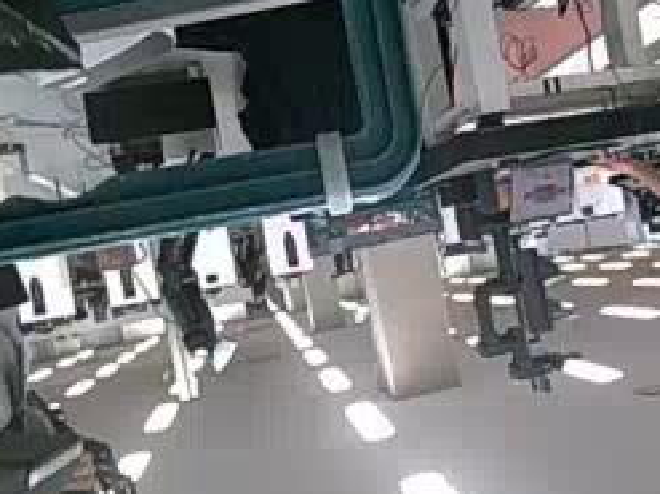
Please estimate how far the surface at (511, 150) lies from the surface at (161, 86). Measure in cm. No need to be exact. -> 167 cm
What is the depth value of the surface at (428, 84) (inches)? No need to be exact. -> 91 in
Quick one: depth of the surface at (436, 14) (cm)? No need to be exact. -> 215 cm
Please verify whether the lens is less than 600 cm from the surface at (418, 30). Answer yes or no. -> Yes
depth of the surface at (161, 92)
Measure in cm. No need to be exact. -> 268 cm
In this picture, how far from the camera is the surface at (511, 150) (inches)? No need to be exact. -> 69 in
